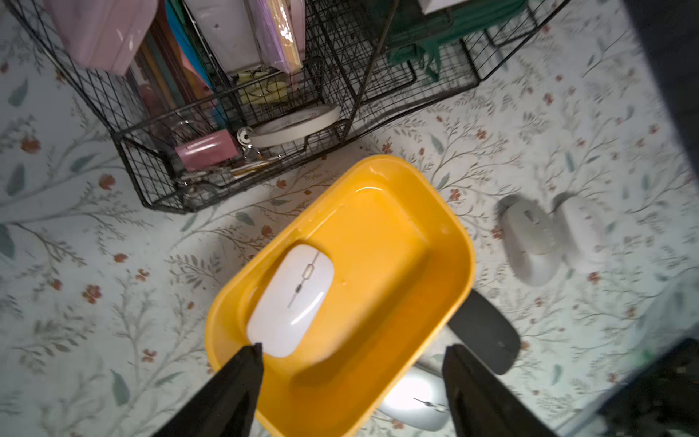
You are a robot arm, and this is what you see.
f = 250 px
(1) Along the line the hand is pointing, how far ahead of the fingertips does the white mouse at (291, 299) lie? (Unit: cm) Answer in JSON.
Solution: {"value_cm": 12.2}
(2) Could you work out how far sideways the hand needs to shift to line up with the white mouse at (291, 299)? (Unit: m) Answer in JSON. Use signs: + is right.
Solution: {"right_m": -0.057}
